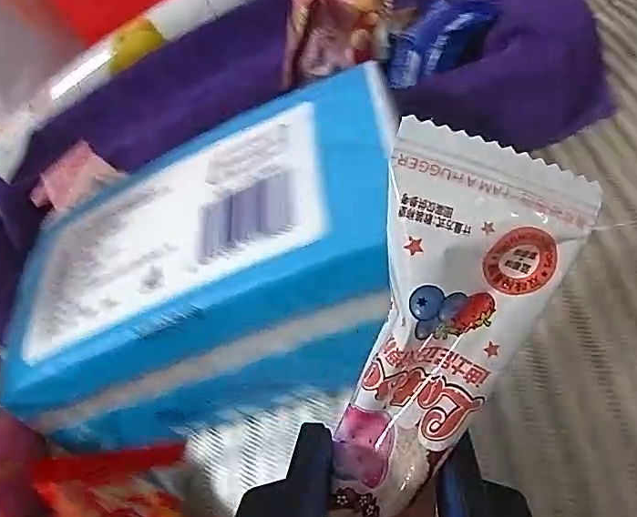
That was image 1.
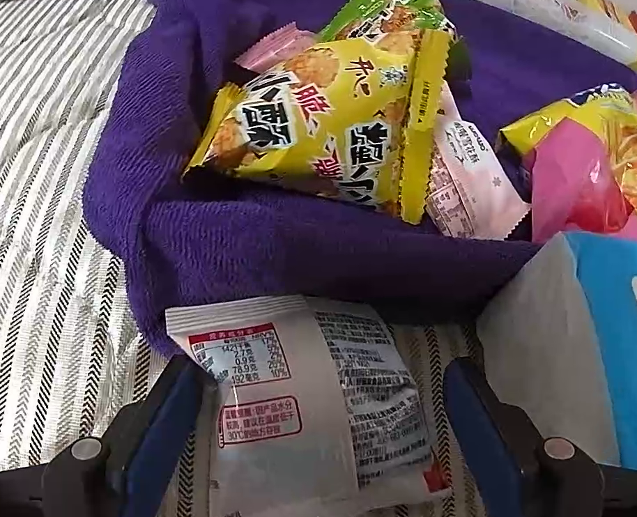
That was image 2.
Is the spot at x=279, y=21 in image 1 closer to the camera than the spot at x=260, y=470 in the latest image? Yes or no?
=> No.
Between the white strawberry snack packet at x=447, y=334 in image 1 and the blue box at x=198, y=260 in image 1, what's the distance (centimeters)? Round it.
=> 9 centimeters.
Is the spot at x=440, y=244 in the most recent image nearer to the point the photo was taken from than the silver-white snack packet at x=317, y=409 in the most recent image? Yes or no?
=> No.
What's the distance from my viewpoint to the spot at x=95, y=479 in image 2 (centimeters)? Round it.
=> 6 centimeters.
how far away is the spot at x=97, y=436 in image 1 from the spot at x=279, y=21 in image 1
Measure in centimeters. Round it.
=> 29 centimeters.
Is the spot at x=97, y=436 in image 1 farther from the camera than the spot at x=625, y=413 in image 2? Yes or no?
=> Yes.
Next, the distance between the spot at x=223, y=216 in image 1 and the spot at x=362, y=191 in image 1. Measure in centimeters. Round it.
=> 4 centimeters.
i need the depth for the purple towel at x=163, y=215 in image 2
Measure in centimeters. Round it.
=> 10 centimeters.
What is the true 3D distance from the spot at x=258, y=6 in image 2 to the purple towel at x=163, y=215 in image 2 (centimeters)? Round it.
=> 17 centimeters.
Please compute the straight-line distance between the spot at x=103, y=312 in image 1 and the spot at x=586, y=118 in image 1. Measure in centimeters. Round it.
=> 19 centimeters.
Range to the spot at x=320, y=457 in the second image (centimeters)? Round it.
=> 10 centimeters.
